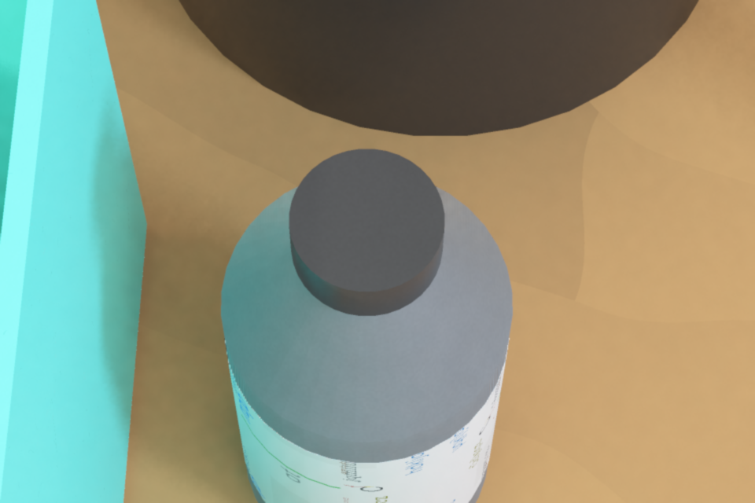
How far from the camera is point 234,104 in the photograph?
0.606 m

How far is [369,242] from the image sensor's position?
0.433m

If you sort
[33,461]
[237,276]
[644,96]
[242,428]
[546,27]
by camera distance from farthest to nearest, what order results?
[644,96] → [546,27] → [242,428] → [237,276] → [33,461]

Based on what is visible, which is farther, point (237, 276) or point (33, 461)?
point (237, 276)

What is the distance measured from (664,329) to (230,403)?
0.113 metres

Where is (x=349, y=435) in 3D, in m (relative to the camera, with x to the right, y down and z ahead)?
(-0.006, 0.038, 0.463)

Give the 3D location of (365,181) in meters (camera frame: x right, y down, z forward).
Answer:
(-0.002, -0.013, 0.437)

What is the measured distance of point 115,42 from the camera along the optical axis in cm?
61.3

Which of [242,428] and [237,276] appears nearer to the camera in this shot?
[237,276]

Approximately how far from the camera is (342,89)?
23.01 inches

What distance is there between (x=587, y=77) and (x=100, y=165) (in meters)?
0.152

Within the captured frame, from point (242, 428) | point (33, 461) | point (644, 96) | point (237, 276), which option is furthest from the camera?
point (644, 96)

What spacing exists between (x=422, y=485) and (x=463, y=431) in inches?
0.94

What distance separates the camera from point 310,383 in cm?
45.8

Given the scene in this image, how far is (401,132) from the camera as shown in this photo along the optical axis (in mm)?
601

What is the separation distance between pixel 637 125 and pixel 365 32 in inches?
3.63

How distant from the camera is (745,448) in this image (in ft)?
1.868

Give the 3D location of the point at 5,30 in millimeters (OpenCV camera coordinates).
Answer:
(-79, -47, 482)

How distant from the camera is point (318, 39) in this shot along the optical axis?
0.562m

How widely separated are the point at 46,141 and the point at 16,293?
35mm

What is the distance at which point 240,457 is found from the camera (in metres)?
0.568

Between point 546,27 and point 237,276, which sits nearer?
point 237,276

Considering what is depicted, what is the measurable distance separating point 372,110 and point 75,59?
0.494 feet
